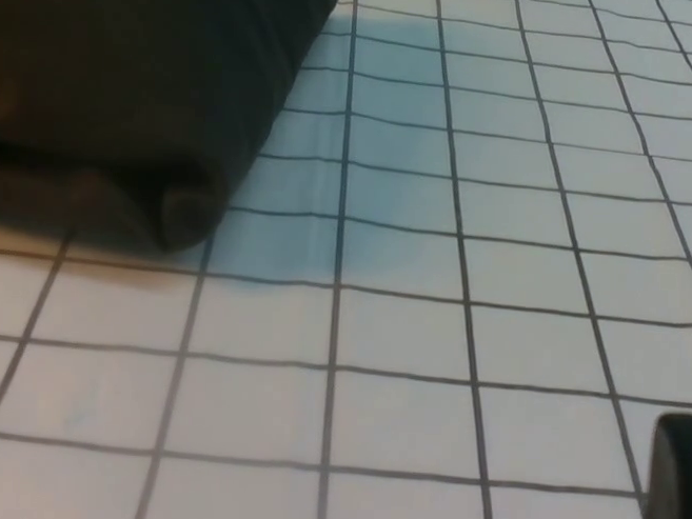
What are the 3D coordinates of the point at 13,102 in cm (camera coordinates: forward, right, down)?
(32.1, -10.7, -5.1)

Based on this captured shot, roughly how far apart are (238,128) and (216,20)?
4.3 centimetres

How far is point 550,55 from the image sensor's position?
0.50m

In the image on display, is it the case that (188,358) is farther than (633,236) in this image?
No

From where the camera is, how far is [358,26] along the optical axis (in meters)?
0.49

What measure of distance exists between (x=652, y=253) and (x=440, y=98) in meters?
0.13

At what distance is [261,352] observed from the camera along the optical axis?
30.9 cm

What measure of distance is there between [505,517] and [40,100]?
19.6 cm

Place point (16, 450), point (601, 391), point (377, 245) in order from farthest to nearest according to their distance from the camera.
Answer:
1. point (377, 245)
2. point (601, 391)
3. point (16, 450)

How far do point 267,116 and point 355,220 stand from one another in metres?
0.05

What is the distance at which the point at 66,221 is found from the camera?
0.33 meters

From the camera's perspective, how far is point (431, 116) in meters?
0.43

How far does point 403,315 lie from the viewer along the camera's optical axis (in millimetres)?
329

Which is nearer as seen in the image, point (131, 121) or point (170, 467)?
point (170, 467)

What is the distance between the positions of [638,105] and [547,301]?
172 mm

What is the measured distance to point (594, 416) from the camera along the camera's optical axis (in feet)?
0.99

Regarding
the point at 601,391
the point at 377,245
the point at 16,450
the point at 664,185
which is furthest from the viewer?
the point at 664,185

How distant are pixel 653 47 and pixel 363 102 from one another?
191mm

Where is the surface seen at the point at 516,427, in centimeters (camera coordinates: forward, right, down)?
(29.6, 5.3, 5.3)

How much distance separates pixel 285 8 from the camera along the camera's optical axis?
0.40 meters

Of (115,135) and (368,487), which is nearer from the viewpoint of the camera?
(368,487)

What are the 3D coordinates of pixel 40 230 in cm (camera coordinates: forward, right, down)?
(34.4, -10.5, -1.0)

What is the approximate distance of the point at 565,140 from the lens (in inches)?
17.03
